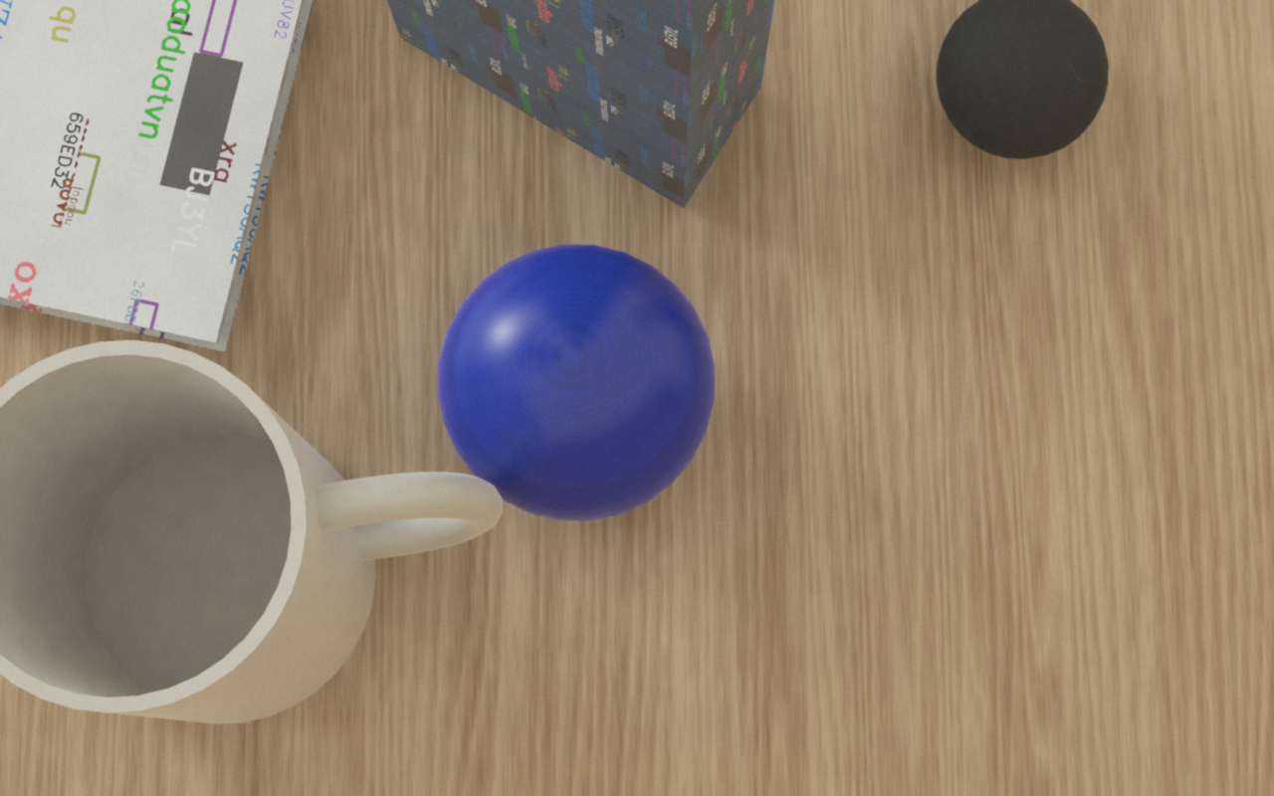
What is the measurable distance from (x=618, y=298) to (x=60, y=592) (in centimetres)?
15.2

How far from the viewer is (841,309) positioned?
1.876 ft

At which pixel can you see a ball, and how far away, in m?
[576,382], 0.502 m

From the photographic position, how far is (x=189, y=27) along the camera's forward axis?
57.2cm

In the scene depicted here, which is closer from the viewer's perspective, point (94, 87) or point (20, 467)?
point (20, 467)

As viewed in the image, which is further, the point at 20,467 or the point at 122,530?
the point at 122,530

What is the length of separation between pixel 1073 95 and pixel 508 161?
14.5cm

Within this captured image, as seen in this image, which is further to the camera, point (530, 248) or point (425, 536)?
point (530, 248)

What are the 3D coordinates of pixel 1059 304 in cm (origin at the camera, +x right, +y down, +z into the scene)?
(10.9, -2.4, 57.1)

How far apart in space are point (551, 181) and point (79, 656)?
0.170m

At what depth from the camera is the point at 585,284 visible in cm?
51.1

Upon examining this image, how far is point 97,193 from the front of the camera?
565 millimetres

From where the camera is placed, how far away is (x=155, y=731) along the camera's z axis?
1.822 feet

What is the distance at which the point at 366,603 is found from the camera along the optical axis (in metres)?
0.551

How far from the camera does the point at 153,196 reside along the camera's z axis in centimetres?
56.5

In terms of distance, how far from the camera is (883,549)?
0.561m

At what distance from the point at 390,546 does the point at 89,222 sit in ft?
0.386

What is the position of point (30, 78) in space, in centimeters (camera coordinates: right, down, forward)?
(-15.6, -8.2, 57.0)
